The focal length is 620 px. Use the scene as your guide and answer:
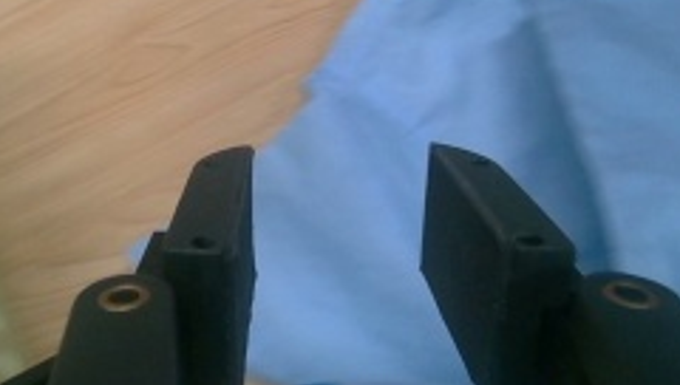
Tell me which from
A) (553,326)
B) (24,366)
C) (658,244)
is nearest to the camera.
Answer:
(553,326)

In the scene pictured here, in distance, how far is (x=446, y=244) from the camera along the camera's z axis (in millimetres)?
97

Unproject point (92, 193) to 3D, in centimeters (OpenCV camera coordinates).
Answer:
(-9.0, 0.1, 21.4)

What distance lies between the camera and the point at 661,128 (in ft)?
0.746

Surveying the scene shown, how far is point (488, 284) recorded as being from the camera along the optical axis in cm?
8.1

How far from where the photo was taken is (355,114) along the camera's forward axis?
0.224 m

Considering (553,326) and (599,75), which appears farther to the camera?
(599,75)

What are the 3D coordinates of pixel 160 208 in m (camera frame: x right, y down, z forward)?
(-0.064, 0.006, 0.213)

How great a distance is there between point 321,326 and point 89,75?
0.133 m

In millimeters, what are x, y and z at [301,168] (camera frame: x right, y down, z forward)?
(-14, -9, 216)

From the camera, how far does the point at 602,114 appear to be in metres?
0.221

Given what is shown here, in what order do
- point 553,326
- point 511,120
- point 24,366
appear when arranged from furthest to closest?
point 511,120
point 24,366
point 553,326

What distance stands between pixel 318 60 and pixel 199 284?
0.173 meters

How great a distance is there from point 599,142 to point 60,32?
0.684 ft

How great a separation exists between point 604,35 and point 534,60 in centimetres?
2.7

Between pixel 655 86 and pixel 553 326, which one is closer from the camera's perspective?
pixel 553 326

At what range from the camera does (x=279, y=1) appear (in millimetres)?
246

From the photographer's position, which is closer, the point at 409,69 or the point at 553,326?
the point at 553,326

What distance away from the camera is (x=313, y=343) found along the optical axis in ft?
0.644

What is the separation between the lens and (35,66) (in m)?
0.232

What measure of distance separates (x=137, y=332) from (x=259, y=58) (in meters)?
0.186

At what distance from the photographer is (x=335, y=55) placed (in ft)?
0.763

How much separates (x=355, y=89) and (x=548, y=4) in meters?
0.081
